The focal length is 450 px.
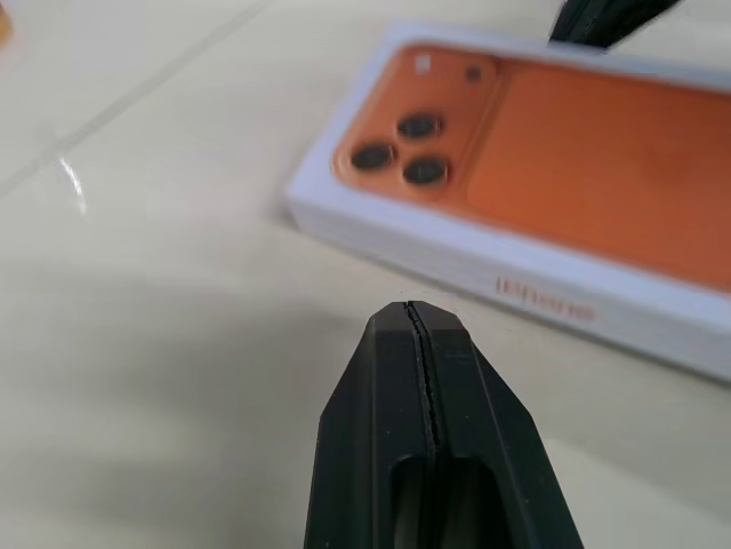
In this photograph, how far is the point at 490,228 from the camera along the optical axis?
13.6 centimetres

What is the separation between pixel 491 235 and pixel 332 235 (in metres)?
0.055

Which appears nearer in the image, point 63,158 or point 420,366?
point 420,366

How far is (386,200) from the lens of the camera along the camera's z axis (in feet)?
0.481

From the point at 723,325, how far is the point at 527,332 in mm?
48

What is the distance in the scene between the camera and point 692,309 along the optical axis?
0.383 ft

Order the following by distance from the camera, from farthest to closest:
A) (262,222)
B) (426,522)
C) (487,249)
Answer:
(262,222), (487,249), (426,522)

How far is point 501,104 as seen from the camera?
157mm

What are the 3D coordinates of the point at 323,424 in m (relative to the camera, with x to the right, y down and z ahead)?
(-0.006, 0.022, 0.065)

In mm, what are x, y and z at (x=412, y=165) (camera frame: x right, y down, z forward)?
(16, -37, 151)

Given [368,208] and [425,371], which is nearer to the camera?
[425,371]

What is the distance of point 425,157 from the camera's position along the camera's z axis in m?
0.151

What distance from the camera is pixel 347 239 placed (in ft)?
0.514

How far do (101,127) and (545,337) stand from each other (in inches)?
8.78

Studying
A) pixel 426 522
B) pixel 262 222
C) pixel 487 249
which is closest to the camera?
pixel 426 522

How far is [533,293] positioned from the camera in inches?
5.22

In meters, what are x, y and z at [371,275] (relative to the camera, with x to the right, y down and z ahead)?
(0.002, 0.000, 0.151)

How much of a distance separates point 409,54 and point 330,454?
0.161 meters

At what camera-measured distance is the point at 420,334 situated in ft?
0.250

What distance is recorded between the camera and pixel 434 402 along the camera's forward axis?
0.208ft

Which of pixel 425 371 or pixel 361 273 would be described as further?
pixel 361 273

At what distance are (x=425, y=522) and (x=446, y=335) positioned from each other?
0.093 ft

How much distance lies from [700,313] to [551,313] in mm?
37
